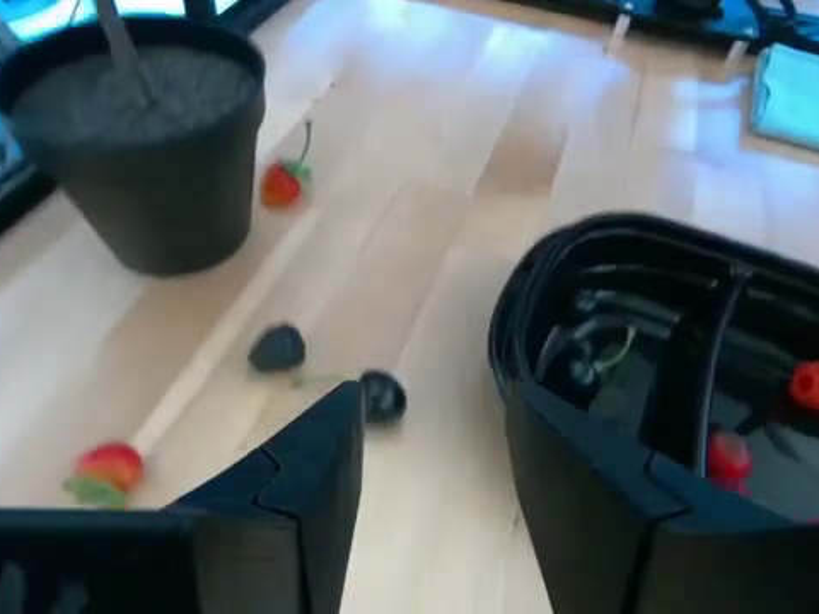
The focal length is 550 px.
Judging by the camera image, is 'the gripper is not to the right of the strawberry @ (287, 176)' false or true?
false
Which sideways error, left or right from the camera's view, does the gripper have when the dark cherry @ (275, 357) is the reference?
right
